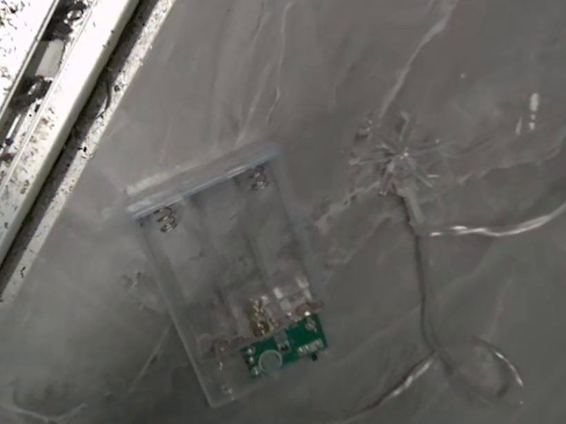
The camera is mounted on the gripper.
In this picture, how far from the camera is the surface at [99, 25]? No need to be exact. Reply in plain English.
From the lens, the surface at [99, 25] is about 0.13 metres away.
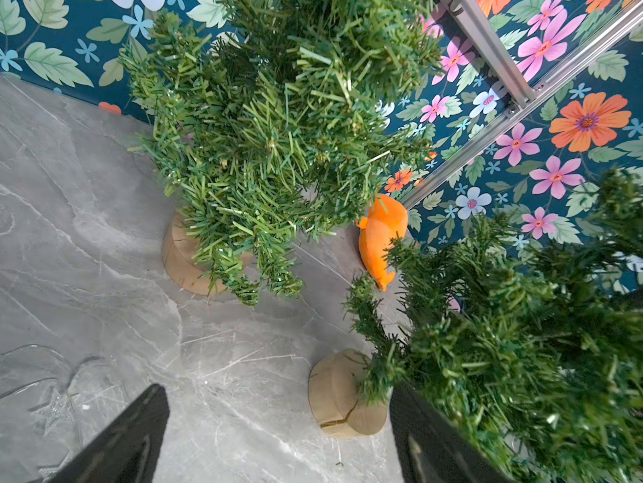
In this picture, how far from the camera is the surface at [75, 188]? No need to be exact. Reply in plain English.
From the lens, the surface at [75, 188] is about 0.29 metres away.
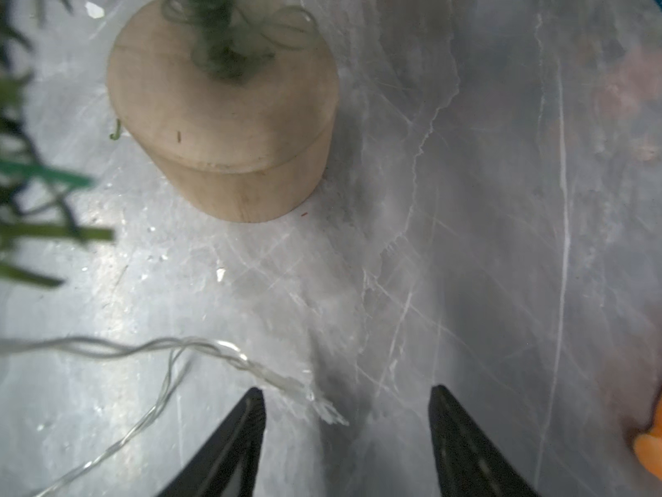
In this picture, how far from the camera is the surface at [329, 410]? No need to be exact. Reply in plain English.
From the lens, the surface at [329, 410] is about 0.14 metres away.
